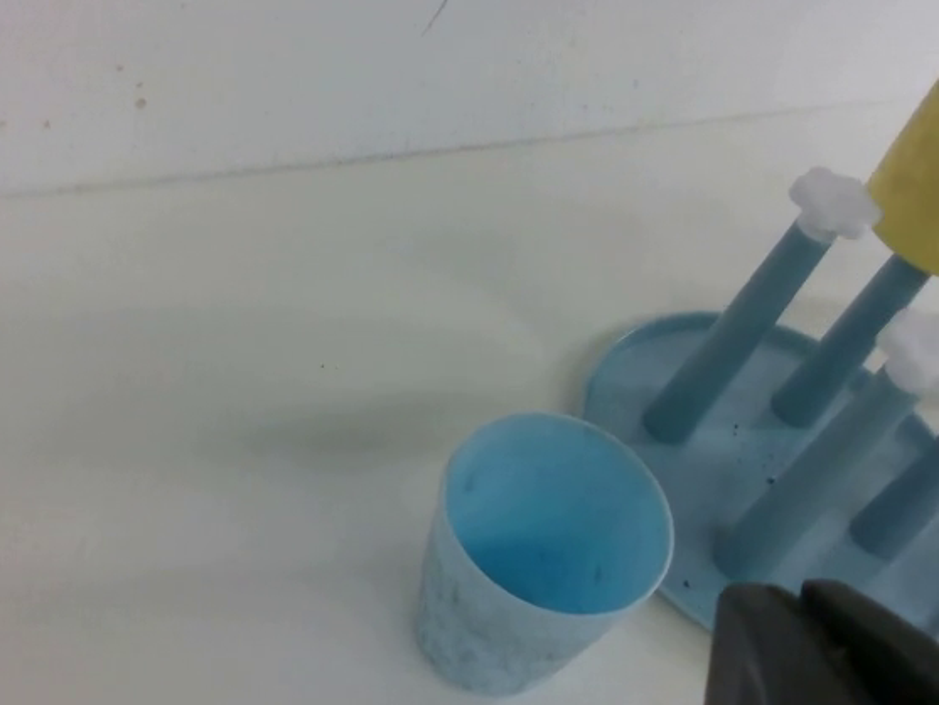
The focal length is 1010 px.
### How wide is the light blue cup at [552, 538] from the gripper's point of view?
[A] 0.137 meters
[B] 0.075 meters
[B]

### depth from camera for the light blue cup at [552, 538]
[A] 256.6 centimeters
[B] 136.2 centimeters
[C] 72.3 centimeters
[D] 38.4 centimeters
[D]

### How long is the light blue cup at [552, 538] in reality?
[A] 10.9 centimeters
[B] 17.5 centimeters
[A]

